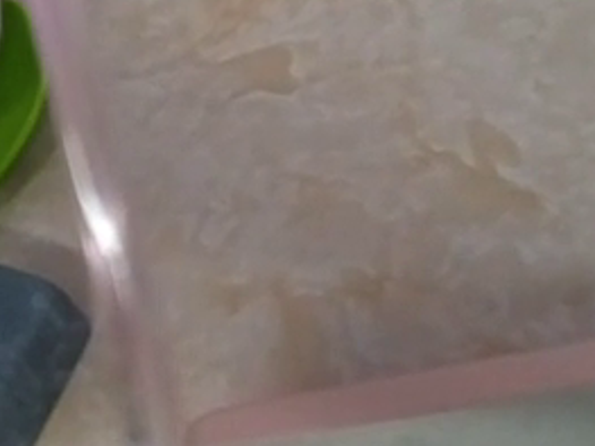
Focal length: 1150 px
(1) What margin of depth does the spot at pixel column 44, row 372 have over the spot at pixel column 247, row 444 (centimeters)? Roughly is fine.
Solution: Roughly 12 cm farther from the camera.
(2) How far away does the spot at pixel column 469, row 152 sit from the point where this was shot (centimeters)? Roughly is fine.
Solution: Estimated at 44 cm.
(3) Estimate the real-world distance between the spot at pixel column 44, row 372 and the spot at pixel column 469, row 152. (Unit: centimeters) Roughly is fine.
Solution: Just about 18 cm.
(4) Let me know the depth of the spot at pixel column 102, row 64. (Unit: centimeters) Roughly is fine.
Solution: It's 54 cm away.
